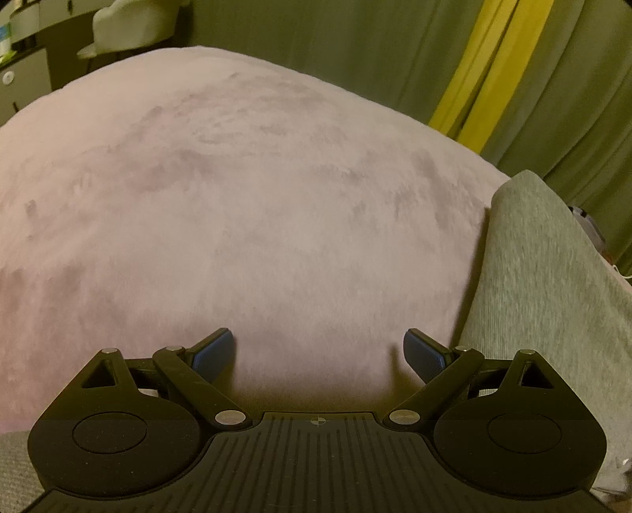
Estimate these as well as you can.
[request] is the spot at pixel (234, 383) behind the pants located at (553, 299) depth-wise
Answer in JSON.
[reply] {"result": false}
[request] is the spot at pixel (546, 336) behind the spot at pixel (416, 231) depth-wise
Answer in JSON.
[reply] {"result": false}
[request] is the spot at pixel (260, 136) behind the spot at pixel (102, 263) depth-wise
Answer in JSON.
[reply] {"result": true}
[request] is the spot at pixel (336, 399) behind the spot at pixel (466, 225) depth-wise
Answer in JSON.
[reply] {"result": false}
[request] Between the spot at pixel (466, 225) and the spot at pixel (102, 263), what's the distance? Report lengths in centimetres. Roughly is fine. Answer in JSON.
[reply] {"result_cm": 33}
